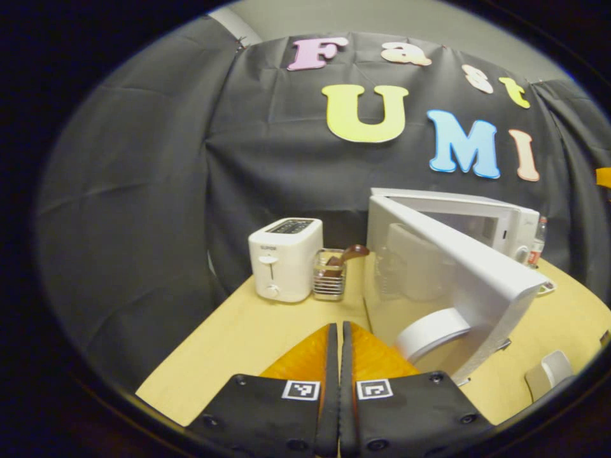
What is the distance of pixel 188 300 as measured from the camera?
2.168 ft

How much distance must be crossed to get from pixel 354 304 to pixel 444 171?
25.95 inches

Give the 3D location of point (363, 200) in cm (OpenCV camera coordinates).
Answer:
(20.9, -11.8, 71.1)

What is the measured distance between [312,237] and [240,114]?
65.9cm

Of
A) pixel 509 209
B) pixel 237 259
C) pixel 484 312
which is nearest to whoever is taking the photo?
pixel 484 312

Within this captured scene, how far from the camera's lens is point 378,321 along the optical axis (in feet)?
0.933

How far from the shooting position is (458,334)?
2.97 inches

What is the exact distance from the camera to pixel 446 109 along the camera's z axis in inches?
21.70

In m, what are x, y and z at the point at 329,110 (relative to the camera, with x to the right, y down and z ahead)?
(0.071, -0.516, 0.655)

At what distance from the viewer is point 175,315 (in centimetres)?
58.9

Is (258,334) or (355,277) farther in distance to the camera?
(355,277)

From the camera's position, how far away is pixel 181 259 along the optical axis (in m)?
0.647

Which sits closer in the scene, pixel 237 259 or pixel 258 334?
pixel 258 334

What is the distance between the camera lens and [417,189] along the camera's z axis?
676 millimetres

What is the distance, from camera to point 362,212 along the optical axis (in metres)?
0.708

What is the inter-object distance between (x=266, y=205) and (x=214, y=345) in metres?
0.587

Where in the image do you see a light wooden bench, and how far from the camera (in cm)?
(234, 337), 32.2 cm

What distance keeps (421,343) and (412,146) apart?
2.535 feet
